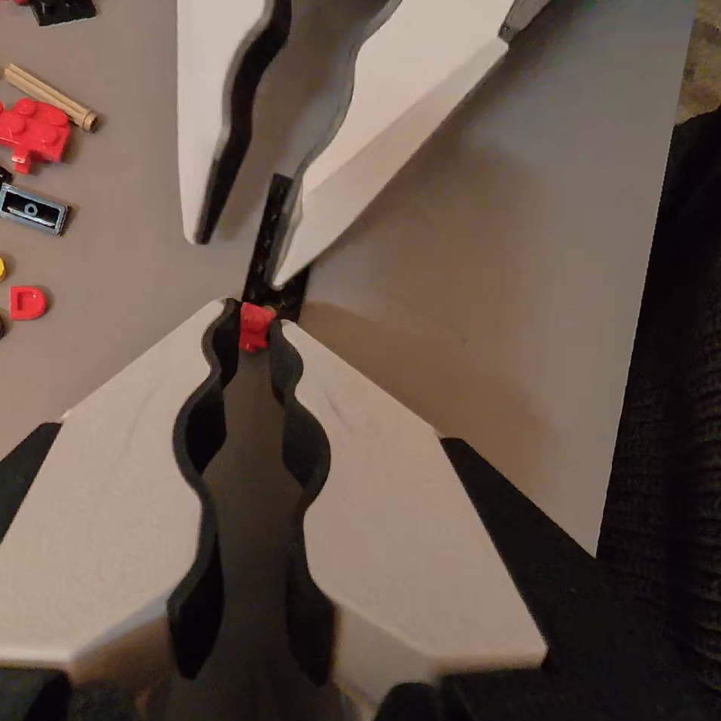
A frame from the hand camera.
What distance separates point (573, 280) from the camera in m? -> about 0.207 m
Which is the far one, point (353, 473) or point (234, 65)? -> point (234, 65)
Order point (408, 182) and point (166, 184) by distance to the camera: which is closest? -> point (166, 184)
how about point (397, 293), is it farther than 0.08 m from the camera -> yes
Can you measure point (543, 260) to point (234, 65) in m? -> about 0.121 m
